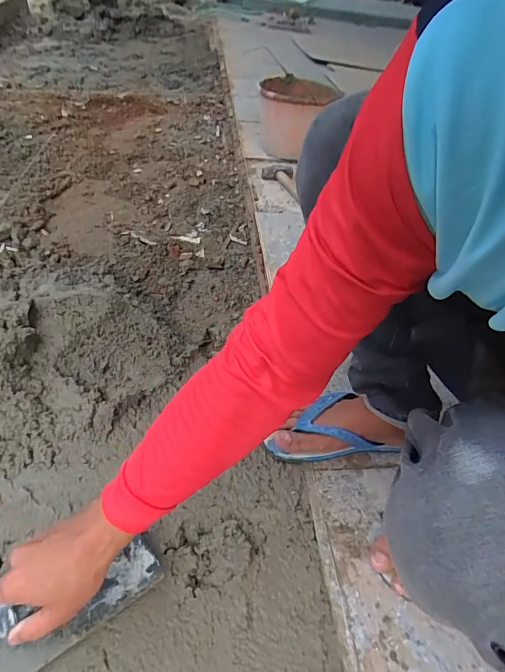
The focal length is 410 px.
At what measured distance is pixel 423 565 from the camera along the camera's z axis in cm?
21.6

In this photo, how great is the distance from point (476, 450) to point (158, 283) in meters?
0.834

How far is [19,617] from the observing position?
400mm

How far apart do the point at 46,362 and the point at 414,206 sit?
0.629 metres

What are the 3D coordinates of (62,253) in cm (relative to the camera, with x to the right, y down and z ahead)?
(-47.2, -20.7, 102.0)

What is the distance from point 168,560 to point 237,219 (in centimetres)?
95.4

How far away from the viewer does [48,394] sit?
63.9 centimetres

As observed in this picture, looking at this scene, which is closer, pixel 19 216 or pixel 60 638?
pixel 60 638

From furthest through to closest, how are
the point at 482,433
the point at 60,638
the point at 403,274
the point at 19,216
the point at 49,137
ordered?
1. the point at 49,137
2. the point at 19,216
3. the point at 60,638
4. the point at 403,274
5. the point at 482,433

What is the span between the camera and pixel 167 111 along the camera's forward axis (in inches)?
73.45

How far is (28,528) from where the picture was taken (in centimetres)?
52.1

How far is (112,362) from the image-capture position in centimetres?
70.1

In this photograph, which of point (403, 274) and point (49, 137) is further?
point (49, 137)

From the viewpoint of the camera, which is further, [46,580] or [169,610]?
[169,610]

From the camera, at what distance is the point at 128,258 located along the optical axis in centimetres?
101.9

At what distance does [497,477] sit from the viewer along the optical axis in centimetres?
20.3

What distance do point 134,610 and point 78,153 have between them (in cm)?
150.6

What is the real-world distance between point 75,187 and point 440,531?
4.519ft

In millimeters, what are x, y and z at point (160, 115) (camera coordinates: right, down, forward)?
(-409, -978, 1814)

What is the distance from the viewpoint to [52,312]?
2.311 feet

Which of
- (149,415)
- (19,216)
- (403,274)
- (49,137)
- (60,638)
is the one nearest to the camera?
(403,274)

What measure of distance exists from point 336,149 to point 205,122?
161.6cm

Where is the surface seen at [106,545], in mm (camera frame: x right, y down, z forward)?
(-138, 198, 388)
